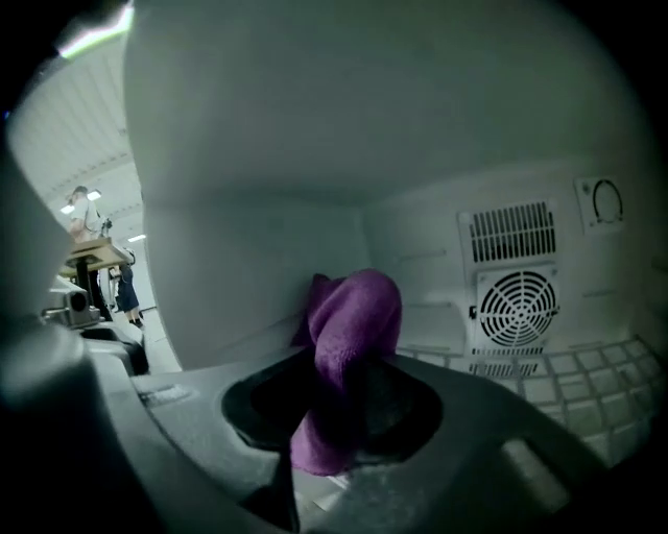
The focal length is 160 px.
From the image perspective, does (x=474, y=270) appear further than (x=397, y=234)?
No

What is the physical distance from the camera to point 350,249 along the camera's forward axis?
17.5 cm

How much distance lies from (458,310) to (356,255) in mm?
123

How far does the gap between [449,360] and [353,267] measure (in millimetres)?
155

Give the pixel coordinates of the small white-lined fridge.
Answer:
(240, 260)

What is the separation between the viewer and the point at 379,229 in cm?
17.4

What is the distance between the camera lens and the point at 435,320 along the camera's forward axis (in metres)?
0.148

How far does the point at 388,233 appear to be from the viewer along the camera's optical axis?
0.167 m

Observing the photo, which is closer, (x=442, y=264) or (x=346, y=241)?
(x=442, y=264)

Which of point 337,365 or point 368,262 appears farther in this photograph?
point 368,262

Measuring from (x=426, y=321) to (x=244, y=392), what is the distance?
17.3cm

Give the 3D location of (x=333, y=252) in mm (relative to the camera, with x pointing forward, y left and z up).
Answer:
(160, 3, 17)

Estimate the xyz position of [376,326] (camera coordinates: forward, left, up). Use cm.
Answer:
(8.5, -2.3, -3.3)

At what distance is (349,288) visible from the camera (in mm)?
97

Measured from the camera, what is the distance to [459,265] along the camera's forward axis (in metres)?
0.124

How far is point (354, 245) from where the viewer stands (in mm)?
180

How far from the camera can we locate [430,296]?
5.84 inches

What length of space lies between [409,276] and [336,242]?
0.284ft
